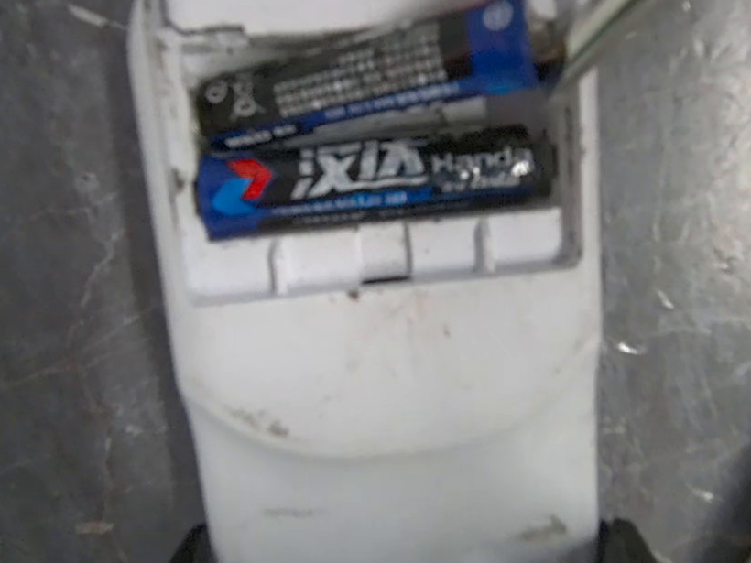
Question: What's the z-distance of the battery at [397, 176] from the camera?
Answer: 76 mm

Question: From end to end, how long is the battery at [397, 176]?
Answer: 44 mm

